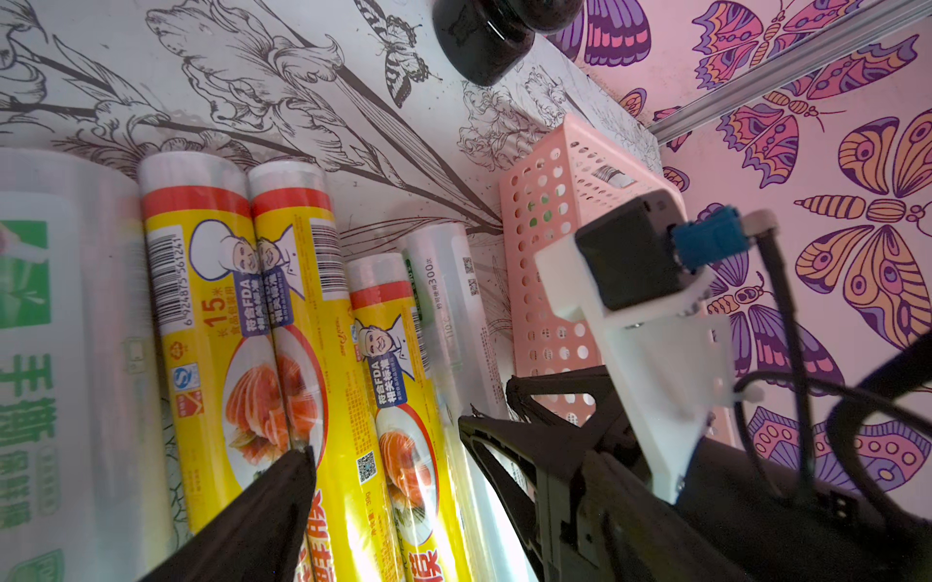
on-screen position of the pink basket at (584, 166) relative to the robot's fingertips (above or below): above
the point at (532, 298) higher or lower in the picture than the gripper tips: higher
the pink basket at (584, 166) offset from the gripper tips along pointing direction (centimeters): 25.8
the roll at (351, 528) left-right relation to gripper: left
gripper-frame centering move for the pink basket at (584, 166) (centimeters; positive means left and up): -12.5, 4.3
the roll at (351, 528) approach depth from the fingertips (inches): 0.9
